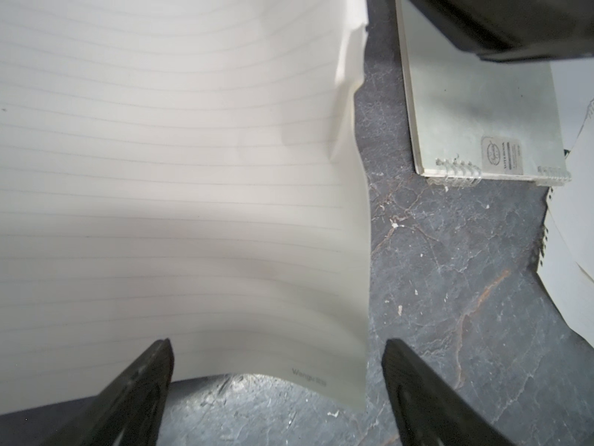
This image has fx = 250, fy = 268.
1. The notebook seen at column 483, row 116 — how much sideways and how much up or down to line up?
0.186 m right / 0.063 m up
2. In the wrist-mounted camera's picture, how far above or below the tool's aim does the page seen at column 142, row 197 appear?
0.042 m up
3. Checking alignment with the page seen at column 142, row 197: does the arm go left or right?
left
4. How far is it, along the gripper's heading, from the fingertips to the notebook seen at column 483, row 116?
approximately 0.170 m
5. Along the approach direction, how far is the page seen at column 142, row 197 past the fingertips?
approximately 0.048 m
